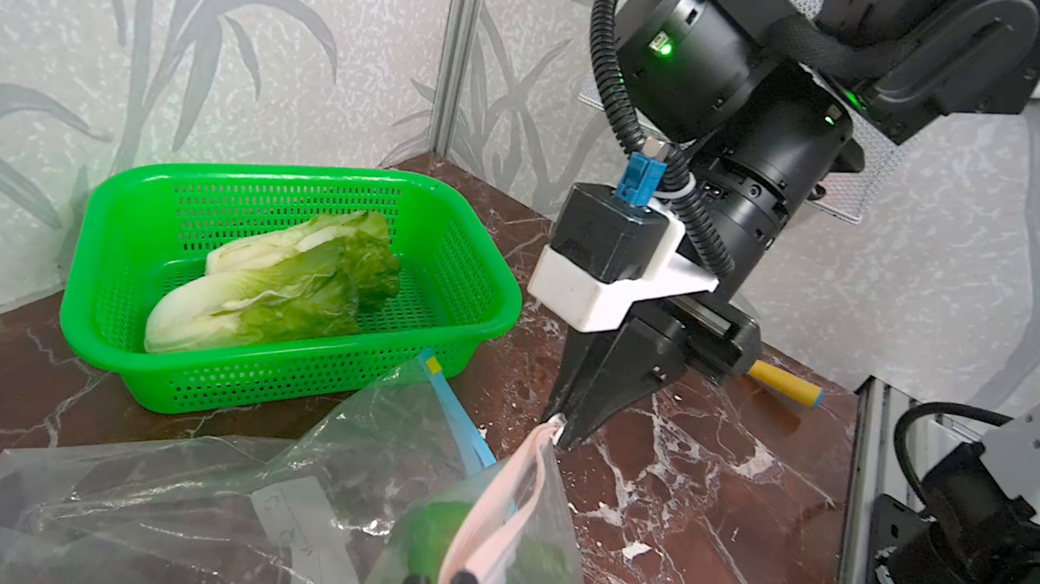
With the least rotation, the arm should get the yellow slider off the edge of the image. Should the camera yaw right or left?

left

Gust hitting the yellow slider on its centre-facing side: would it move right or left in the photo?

right

